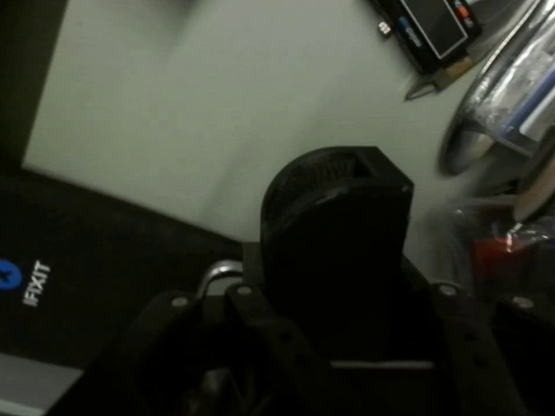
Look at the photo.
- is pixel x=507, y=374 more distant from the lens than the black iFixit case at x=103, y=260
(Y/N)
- N
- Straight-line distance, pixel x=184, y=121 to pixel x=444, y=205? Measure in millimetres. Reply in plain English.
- Between pixel x=184, y=121 and pixel x=444, y=205, the distance is 166 millimetres.
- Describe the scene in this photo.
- A dark gripper reaches up from the bottom of the view over a pale surface. A black item with iFixit lettering lies on the left, and a measuring tool with a screen is at the top right. Shiny curved metal and clear plastic packaging are along the right side.
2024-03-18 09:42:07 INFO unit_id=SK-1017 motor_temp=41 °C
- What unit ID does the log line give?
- SK-1017
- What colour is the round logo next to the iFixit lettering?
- The round logo is blue.
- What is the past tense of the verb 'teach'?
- Taught
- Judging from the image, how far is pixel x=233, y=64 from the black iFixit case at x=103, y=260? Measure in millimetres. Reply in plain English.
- Measured in 3D, the distance from pixel x=233, y=64 to the black iFixit case at x=103, y=260 is 134 millimetres.
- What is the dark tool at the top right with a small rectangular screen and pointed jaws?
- A digital caliper
